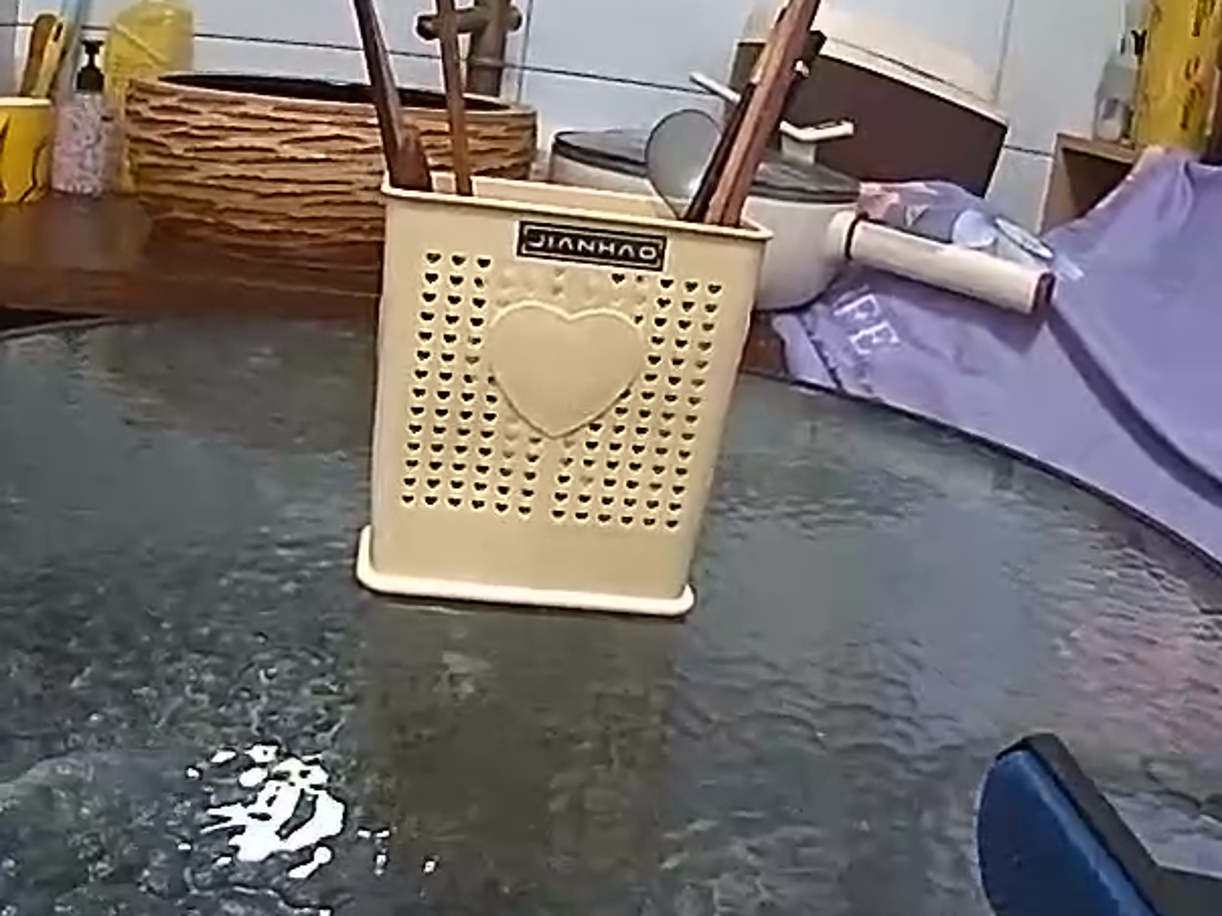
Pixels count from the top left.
Q1. Suppose someone pokes the basket at x=244, y=163 so it slides left in the picture; does it go toward the centre or away from the centre of the frame?
A1. away from the centre

Q2. If this photo were printed and then turned round through a full circle, which side would the basket at x=244, y=163 be on, left or right?
A2. left

